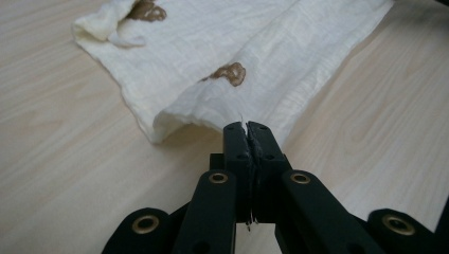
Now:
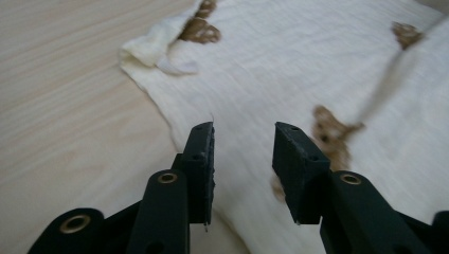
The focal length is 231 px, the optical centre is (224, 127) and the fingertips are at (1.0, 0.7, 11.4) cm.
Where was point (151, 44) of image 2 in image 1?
[102, 21]
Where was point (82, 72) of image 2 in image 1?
[39, 47]
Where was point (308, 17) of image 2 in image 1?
out of view
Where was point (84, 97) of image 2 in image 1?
[42, 68]
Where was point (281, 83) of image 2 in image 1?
[216, 50]
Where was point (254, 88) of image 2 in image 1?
[193, 55]
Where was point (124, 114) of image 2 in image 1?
[80, 80]
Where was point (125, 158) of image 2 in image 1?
[81, 113]
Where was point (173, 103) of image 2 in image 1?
[122, 68]
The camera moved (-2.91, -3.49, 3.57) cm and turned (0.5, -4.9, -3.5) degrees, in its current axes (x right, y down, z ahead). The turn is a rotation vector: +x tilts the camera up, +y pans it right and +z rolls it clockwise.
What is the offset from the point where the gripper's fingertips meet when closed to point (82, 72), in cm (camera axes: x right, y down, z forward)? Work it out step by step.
Match in image 1: (39, 47)
Lens distortion: small
Corrected for the turn = (39, 47) rotated by (-0.5, 4.9, 3.5) degrees = (75, 44)
Shift in y = 44 − 72 = -28 px
Pixels from centre = 44 − 127 = -83 px
Depth = (focal length × move down − pixels from centre × move ahead) ÷ shift = (231 × (-3.49) − (-83) × 3.57) ÷ (-28) = (-806.19 − (-296.31)) ÷ (-28) = -509.88 ÷ (-28) = 18.2 cm
Right of the camera ≈ -11.4 cm
Down from the camera ≈ -4.4 cm
Offset = (right, down, depth) − fingertips = (-11.4, -4.4, 18.2) − (1.0, 0.7, 11.4) = (-12.4, -5.1, 6.8) cm
Would the fingertips close on that exact spot? no
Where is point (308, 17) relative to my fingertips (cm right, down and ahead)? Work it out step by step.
Match in image 1: out of view, so can't triangulate
Depth by eye ≈ 22.4 cm
Right of the camera = (x − centre x) × depth ÷ focal length = (308 − 224) × 22.4 ÷ 231 = 8.1 cm
Down from the camera = (y − centre y) × depth ÷ focal length = (17 − 127) × 22.4 ÷ 231 = -10.7 cm
Offset = (right, down, depth) − fingertips = (8.1, -10.7, 22.4) − (1.0, 0.7, 11.4) = (7.1, -11.4, 11.0) cm
Would the fingertips close on that exact spot? no
